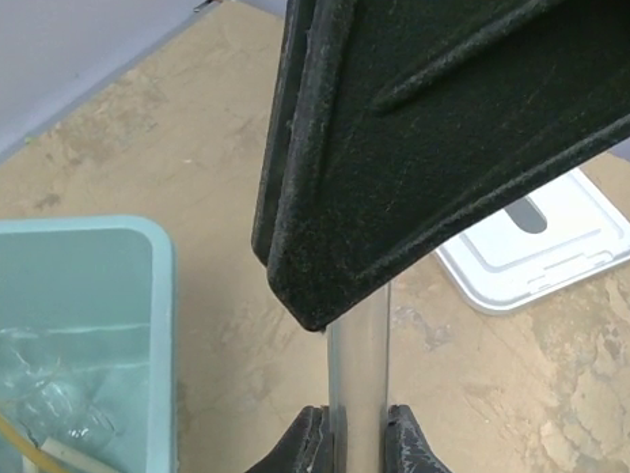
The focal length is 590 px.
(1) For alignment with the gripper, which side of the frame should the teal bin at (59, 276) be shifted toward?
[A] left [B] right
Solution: B
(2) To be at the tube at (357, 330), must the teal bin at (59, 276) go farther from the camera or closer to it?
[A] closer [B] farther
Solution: A
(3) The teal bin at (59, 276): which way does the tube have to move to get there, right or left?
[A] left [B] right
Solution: A
